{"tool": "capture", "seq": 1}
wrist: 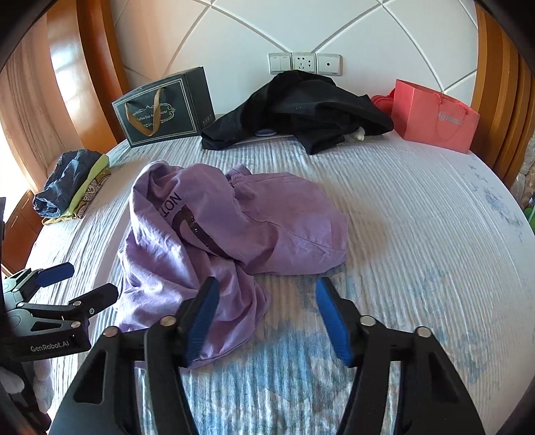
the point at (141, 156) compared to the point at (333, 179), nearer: The point at (333, 179).
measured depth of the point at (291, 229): 224 mm.
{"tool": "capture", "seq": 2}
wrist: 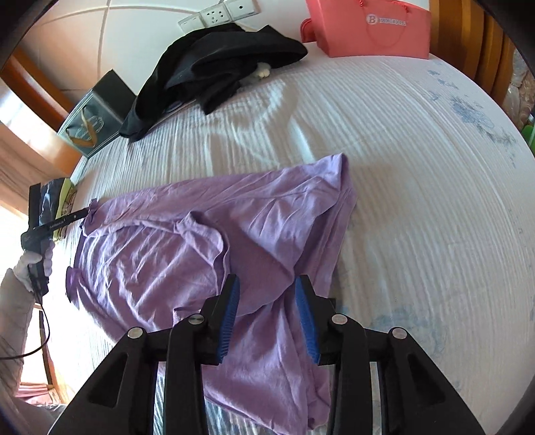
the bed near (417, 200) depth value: 172 mm.
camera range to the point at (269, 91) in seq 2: 301 mm.
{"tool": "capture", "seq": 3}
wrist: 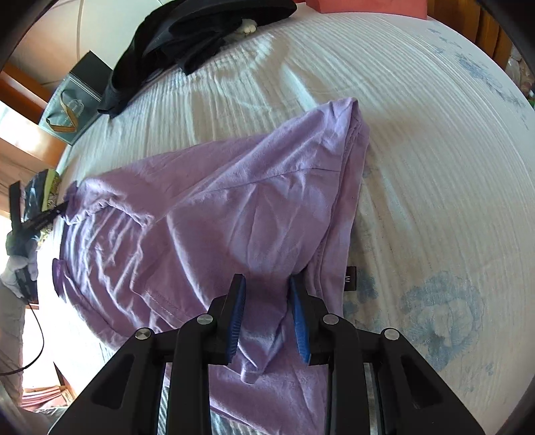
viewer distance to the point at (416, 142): 128 mm.
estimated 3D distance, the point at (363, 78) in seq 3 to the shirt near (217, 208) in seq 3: 198 mm.
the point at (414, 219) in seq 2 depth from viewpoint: 168 mm.
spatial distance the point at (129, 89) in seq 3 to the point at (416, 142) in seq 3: 437 mm.
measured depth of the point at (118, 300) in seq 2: 230 mm.
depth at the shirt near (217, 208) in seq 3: 141 mm.
